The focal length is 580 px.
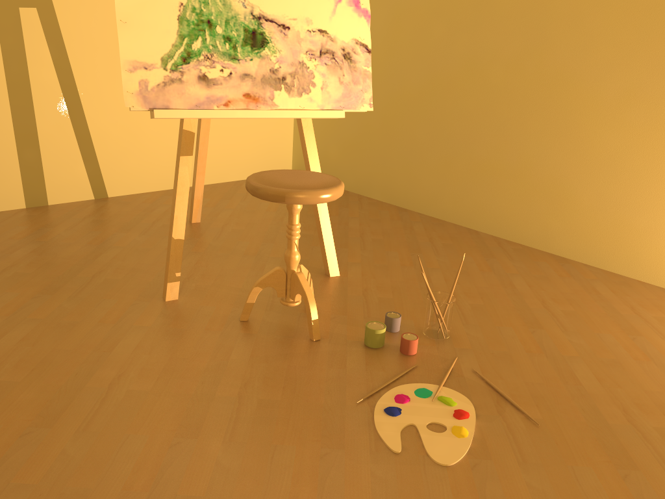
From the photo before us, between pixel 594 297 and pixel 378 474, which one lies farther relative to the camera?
pixel 594 297

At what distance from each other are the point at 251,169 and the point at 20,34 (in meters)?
1.76

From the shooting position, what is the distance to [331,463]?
4.81 feet

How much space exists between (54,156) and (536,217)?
2783 mm

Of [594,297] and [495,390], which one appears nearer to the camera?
[495,390]

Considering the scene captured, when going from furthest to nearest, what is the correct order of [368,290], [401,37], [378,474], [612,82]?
[401,37]
[612,82]
[368,290]
[378,474]

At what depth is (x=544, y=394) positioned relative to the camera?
1.83m

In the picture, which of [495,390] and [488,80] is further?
[488,80]

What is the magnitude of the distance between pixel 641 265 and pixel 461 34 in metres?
1.60

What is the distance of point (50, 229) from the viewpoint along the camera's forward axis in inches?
119

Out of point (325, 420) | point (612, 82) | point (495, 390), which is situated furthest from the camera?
point (612, 82)

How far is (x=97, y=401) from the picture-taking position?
1.65 meters

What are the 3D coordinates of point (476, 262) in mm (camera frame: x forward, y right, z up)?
(2943, 738, -68)

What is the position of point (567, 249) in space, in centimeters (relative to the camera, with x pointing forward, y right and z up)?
(309, 126, 0)

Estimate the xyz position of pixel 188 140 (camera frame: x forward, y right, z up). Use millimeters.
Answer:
(2242, -563, 423)

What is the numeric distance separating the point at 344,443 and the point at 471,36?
2554mm

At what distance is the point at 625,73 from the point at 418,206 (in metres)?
1.45

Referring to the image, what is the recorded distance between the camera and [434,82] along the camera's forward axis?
3.50 m

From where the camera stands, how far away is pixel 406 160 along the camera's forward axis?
3.78 meters

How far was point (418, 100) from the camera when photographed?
11.9ft

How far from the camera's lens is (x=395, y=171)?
386 centimetres

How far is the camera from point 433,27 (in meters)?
3.44

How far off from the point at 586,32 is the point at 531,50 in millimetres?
291
